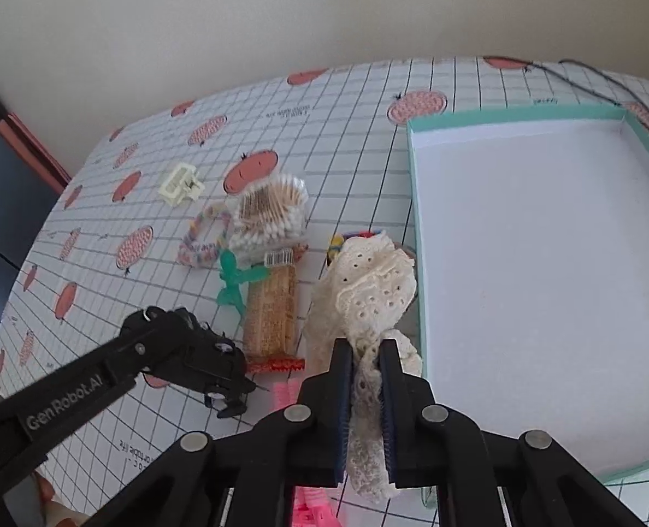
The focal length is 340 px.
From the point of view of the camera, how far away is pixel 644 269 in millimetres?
157

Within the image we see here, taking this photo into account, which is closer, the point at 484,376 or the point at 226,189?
the point at 484,376

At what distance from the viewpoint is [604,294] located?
0.544ft

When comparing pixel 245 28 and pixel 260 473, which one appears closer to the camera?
pixel 260 473

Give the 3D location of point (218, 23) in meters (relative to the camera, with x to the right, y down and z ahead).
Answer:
(-0.208, -0.434, 0.479)

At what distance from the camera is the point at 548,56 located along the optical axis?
34.4cm

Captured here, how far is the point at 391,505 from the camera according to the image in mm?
160

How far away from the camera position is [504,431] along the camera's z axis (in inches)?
6.17

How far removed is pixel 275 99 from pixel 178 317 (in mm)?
385

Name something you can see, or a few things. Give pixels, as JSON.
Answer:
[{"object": "cream lace scrunchie", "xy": [371, 290]}]

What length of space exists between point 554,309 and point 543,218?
0.239 feet

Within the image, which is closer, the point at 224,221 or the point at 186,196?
the point at 224,221

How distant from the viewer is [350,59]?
485mm

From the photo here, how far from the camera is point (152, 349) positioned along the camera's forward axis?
14.1cm

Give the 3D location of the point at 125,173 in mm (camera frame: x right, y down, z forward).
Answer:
(-372, -162, 530)

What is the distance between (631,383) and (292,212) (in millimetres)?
279

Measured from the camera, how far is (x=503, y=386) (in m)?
0.170
